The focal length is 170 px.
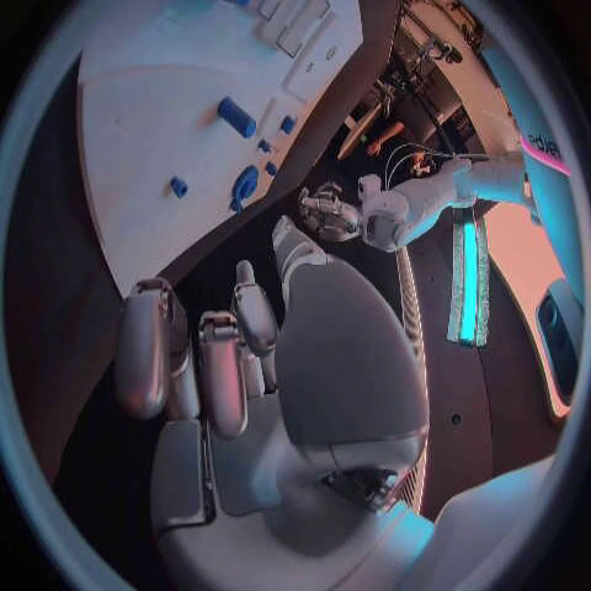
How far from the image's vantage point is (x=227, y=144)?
0.518 feet

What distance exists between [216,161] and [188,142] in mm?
64

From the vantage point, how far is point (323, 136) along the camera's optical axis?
0.479 meters

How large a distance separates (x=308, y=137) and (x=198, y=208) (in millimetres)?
362

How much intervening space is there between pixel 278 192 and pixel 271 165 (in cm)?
27.3

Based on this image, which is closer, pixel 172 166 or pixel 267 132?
pixel 172 166

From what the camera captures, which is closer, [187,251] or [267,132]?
[267,132]

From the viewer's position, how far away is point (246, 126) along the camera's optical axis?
0.370 ft

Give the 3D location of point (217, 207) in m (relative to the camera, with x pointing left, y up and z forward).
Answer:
(0.127, 0.122, 0.259)

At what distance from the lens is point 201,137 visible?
0.114 m

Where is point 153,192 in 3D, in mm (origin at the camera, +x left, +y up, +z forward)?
(120, 72, 106)

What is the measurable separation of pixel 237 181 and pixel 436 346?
6.231ft

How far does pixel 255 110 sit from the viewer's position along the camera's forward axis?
0.516ft

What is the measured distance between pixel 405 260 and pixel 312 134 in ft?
7.798

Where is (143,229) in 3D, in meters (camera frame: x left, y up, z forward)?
(0.147, 0.053, 0.124)

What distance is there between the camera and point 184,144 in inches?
4.03

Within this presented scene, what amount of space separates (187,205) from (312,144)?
46.6 centimetres

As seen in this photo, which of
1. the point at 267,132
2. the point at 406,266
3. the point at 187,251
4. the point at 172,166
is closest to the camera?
the point at 172,166

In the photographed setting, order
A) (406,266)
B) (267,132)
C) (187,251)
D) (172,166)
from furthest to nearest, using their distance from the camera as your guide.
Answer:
(406,266), (187,251), (267,132), (172,166)

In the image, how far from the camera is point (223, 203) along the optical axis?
0.270m

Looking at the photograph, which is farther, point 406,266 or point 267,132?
point 406,266

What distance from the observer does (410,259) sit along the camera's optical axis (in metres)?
2.049

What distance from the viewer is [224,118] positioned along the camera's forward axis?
11.2 cm
